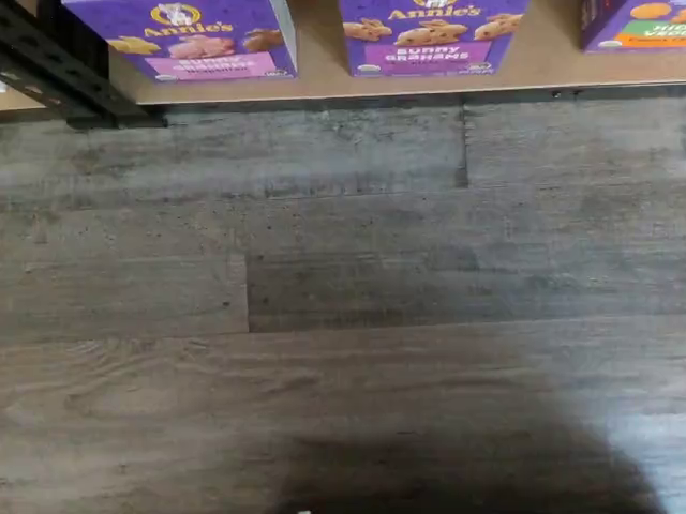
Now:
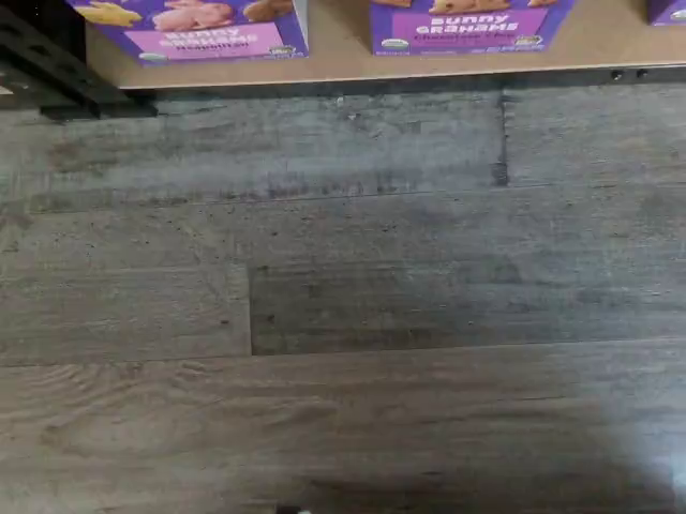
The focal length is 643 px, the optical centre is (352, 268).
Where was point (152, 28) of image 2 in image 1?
[168, 56]
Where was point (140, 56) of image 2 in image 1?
[157, 77]
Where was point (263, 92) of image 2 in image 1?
[259, 107]
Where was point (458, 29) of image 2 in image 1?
[419, 57]
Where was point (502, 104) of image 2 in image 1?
[463, 118]
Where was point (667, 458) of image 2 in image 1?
[603, 420]
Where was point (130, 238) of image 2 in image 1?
[144, 231]
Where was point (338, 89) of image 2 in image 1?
[322, 105]
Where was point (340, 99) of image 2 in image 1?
[325, 113]
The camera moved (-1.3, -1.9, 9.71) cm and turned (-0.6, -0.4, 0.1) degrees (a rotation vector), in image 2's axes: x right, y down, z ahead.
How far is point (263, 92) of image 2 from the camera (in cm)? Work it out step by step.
In image 1: (259, 107)
Lens distortion: small
With the camera's turn undone = (259, 107) rotated by (0.6, 0.4, -0.1) degrees = (263, 100)
Shift in y = 100 − 92 = 8 px, too small to triangulate
Estimated depth ≈ 60.0 cm
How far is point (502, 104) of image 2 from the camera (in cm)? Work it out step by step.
In image 1: (463, 118)
Lens distortion: small
With the camera's turn undone = (463, 118) rotated by (0.6, 0.4, -0.1) degrees = (468, 110)
Shift in x = 468 − 502 = -34 px
Pixels from centre = 468 − 352 = 116 px
Depth = (focal length × move right − pixels from centre × move ahead) / shift = (643 × (-1.3) − 116 × 9.71) / (-34) = (-835.9 − 1126.36) / (-34) = -1962.26 / (-34) = 57.7 cm
